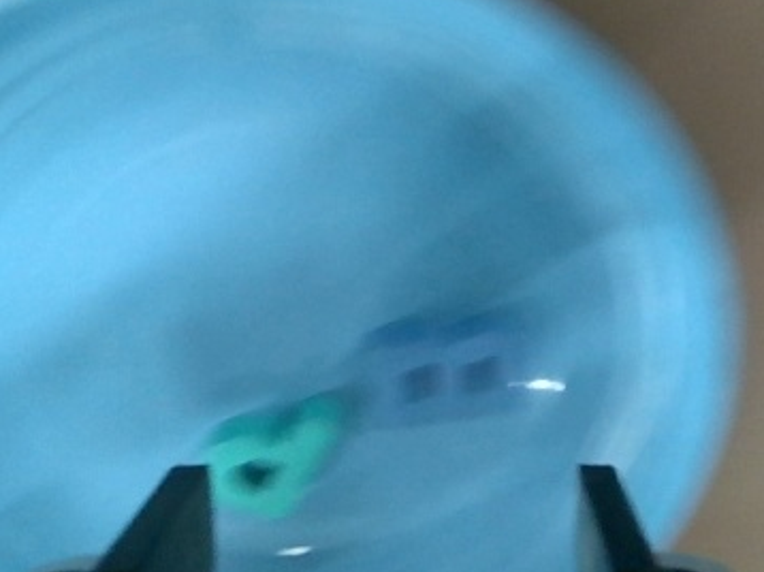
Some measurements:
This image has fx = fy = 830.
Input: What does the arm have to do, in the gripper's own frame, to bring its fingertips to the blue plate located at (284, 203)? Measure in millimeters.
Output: Using the gripper's own axes, the move from the fingertips to the blue plate located at (284, 203) is 24 mm to the left, 57 mm up and 19 mm forward.
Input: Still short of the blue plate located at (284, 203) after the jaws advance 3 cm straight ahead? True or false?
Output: false
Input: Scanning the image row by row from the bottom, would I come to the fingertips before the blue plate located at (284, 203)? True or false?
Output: True.
